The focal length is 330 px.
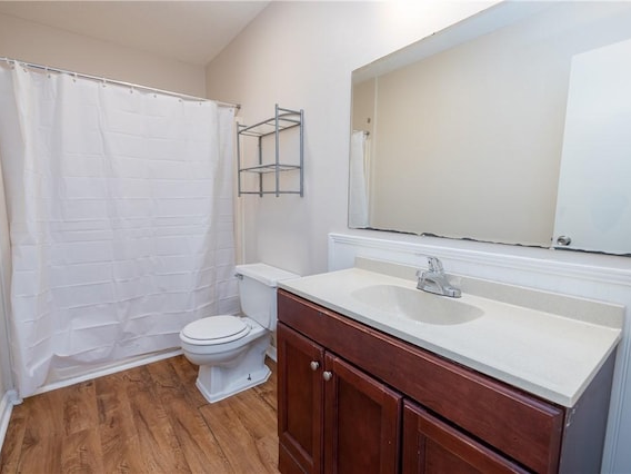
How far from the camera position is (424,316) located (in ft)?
4.08

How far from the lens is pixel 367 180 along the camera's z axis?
1.59m

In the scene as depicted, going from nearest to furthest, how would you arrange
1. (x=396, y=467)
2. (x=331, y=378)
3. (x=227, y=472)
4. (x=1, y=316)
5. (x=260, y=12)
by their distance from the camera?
(x=396, y=467), (x=331, y=378), (x=227, y=472), (x=1, y=316), (x=260, y=12)

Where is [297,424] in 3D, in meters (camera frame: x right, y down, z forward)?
(-0.08, 0.74, 1.30)

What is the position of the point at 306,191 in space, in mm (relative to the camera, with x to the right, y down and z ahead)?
(-61, -269, 1959)

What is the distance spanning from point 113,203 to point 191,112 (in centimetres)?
80

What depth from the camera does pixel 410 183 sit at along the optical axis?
1.43 m

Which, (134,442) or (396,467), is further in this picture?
(134,442)

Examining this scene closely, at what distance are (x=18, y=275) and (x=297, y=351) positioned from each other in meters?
1.67

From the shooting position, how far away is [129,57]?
2714 millimetres

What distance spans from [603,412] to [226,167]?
234cm

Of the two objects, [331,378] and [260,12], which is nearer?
[331,378]

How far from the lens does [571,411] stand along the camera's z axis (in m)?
0.65

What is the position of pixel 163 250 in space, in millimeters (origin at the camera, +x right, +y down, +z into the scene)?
(-1065, 97, 2247)

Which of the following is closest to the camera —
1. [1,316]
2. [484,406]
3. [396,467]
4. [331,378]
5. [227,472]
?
[484,406]

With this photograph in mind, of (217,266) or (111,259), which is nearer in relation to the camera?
(111,259)

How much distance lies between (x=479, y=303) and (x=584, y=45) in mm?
806

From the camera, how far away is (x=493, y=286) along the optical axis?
114 cm

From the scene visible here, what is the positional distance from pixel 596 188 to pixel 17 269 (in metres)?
2.59

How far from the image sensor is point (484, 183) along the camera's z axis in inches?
47.2

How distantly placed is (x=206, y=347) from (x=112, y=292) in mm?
856

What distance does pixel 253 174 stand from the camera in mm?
2443

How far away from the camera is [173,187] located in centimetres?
223
